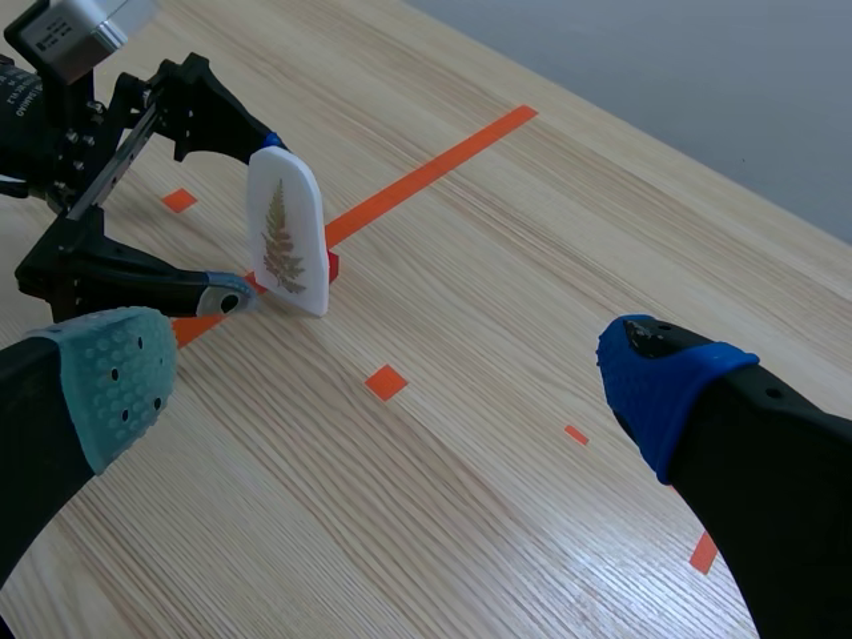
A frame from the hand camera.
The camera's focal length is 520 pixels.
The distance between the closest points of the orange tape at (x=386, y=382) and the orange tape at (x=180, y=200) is 7.7in.
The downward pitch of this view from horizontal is 54°.
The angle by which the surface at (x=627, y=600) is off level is 0°.
